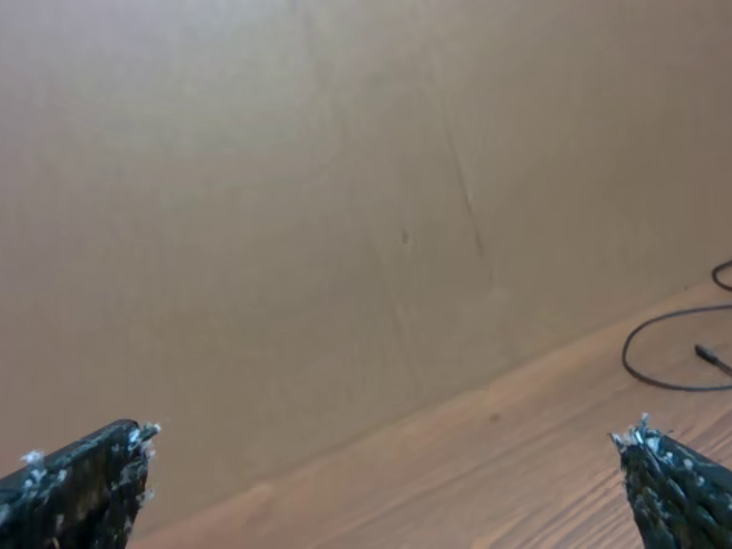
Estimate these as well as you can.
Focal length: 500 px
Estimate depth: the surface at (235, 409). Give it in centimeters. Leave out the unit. 62.7
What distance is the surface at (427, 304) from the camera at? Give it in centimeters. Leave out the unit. 66.4
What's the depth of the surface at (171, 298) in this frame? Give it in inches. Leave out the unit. 23.5
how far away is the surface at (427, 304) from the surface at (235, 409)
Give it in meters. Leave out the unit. 0.279
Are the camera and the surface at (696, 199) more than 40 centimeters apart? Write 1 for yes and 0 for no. 1
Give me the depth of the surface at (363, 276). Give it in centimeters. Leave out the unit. 64.2
